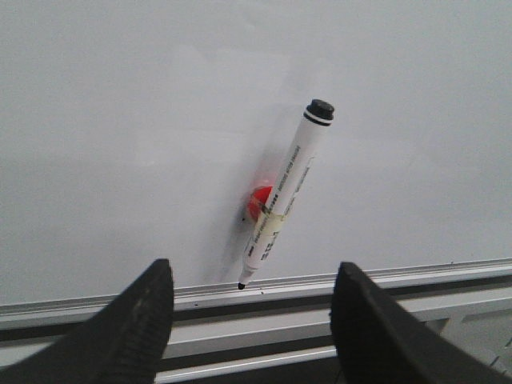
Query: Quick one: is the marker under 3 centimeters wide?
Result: Yes
